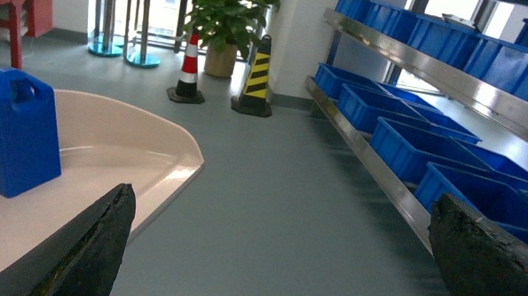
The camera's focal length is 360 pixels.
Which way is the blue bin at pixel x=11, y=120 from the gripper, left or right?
For alignment with the blue bin at pixel x=11, y=120, the direction of travel is left.
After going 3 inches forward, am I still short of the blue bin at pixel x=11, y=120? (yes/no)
yes
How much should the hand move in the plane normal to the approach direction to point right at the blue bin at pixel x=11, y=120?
The in-plane displacement from the gripper axis to the blue bin at pixel x=11, y=120 amounts to 7.3 inches left and 2.8 inches down.
